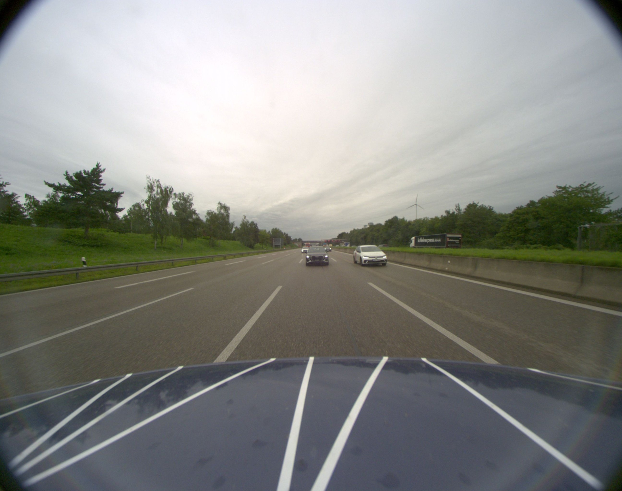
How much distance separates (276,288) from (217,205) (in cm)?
5962

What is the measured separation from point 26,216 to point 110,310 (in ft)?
268

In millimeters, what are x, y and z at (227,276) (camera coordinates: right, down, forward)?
(-5132, 1700, 13176)

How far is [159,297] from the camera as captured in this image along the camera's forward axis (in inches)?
314

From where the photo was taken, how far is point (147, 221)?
110 feet

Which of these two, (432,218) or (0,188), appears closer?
(0,188)

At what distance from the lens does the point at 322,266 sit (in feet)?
54.7

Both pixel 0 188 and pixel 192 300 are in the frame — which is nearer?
pixel 192 300

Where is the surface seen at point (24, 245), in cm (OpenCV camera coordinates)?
(-2652, -26, 2011)

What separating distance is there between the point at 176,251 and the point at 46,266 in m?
24.2

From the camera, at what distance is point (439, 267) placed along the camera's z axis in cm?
1141

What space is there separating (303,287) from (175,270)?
44.8ft

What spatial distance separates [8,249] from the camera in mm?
18035

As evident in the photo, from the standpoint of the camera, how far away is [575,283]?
555 cm

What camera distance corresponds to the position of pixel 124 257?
22.4 m

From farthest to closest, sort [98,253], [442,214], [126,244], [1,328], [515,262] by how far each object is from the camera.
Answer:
1. [442,214]
2. [126,244]
3. [98,253]
4. [515,262]
5. [1,328]

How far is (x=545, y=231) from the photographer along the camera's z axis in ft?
119

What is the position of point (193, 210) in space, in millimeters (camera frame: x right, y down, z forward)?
(-22249, -7048, 40936)

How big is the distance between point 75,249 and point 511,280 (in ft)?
117

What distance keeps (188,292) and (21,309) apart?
4.52m

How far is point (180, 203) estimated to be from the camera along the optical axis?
42041 millimetres

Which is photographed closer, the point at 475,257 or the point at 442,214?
the point at 475,257

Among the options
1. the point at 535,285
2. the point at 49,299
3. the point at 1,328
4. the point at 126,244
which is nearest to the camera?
the point at 1,328
